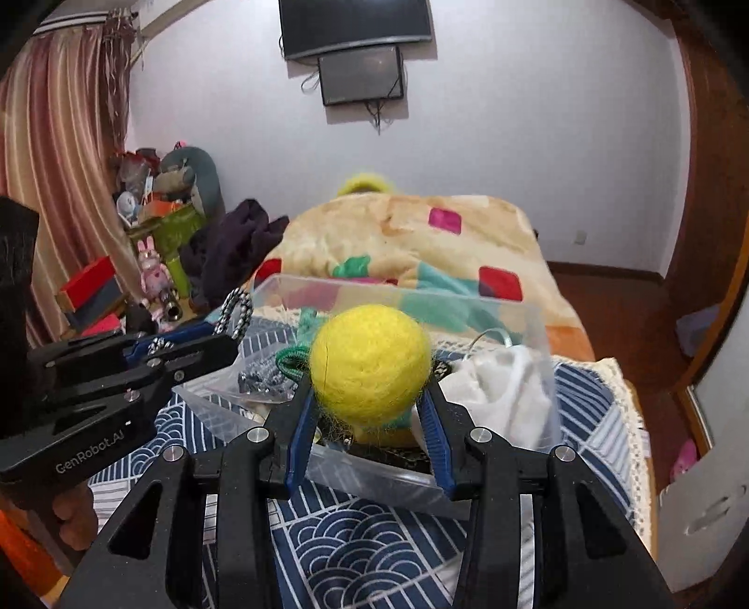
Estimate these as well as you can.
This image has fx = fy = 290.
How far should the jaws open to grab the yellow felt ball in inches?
1.8in
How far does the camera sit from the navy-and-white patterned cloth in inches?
5.3in
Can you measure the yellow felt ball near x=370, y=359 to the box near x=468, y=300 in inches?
6.1in
